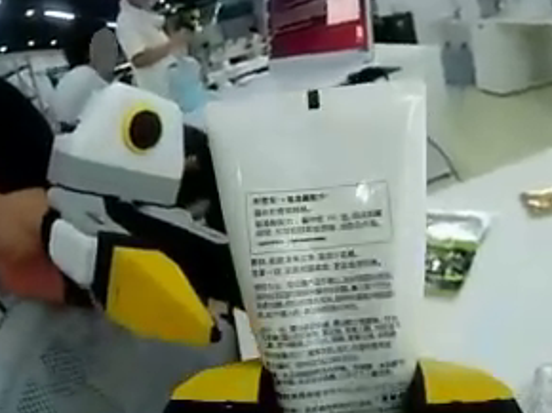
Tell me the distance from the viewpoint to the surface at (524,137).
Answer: About 230.3 cm
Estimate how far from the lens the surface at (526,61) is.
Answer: About 303.2 cm
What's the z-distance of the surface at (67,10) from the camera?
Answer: About 459.0 cm
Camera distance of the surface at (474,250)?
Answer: About 38.9 cm
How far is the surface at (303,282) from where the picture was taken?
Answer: About 9.3 cm
